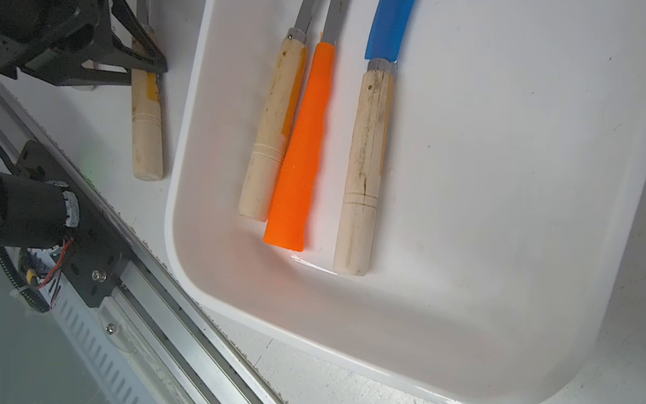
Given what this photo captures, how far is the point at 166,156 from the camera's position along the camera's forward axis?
330mm

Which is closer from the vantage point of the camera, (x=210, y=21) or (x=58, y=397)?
(x=210, y=21)

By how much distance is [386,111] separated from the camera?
24.7 centimetres

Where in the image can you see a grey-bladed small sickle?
(145, 125)

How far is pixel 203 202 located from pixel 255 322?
0.093m

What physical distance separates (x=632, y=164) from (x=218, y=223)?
227 millimetres

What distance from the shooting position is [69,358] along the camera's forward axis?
0.337m

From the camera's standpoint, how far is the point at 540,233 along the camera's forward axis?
0.693ft

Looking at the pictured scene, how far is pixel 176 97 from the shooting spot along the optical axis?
0.335m

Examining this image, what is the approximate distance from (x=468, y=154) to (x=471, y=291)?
0.080 meters

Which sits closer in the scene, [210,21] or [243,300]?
[243,300]

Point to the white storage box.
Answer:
(560,274)

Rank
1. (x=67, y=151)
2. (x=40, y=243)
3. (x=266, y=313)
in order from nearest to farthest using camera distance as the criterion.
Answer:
(x=266, y=313) < (x=40, y=243) < (x=67, y=151)

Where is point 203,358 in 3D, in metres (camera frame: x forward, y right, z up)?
(0.285, -0.099, -0.123)

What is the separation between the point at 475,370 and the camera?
0.600 feet

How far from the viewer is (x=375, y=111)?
24.4 cm

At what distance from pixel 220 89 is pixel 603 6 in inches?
9.20

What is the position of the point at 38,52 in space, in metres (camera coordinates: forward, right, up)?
(0.277, -0.208, 0.100)

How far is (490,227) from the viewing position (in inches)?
8.76
